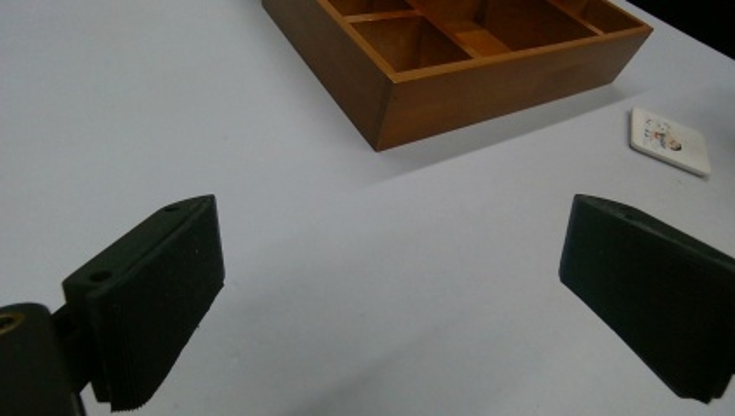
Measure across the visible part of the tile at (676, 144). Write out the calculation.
Physical span ≈ 6.0 cm
Endpoints: (630, 126), (707, 157)
Span in pixels = √((707 - 630)² + (157 - 126)²) = 83 px
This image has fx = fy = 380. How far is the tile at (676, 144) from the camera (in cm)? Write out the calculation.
Distance = focal length × physical span / span in pixels = 380 × 6.0 / 83 = 27.5 cm
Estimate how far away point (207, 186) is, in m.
0.20
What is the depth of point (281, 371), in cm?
14.7
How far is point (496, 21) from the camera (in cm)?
34.6
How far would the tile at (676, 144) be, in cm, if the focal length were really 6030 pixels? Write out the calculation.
Distance = focal length × physical span / span in pixels = 6030 × 6.0 / 83 = 435.9 cm
